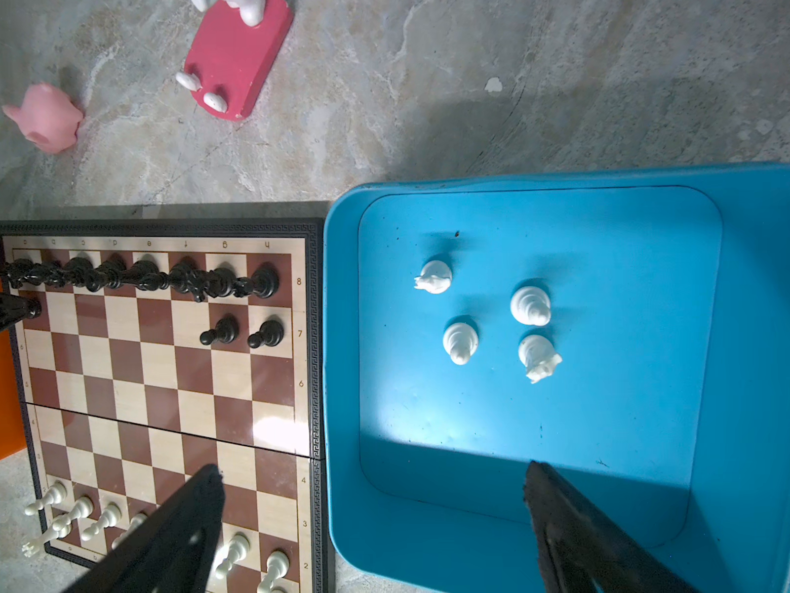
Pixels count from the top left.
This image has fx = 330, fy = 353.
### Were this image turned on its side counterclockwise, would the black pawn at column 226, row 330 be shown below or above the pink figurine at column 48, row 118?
above

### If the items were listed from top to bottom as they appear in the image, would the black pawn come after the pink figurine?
yes

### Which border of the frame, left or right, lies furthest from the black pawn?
right

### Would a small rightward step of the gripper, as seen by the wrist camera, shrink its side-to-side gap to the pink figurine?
no

